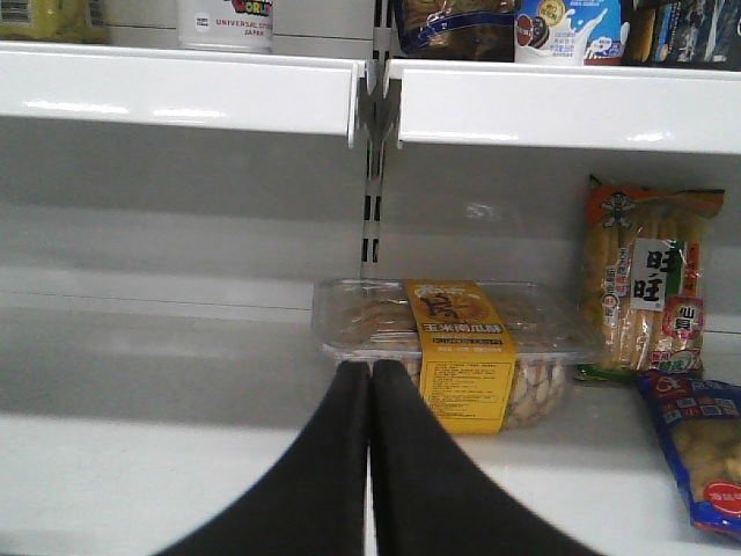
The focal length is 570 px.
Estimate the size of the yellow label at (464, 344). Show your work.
Actual size: about 14.5 cm
Opposite edges: (456, 281), (476, 434)
Size in pixels = sqrt((476 - 456)^2 + (434 - 281)^2) = 154 px
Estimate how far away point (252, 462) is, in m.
0.44
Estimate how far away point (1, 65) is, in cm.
24.6
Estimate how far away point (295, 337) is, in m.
0.64
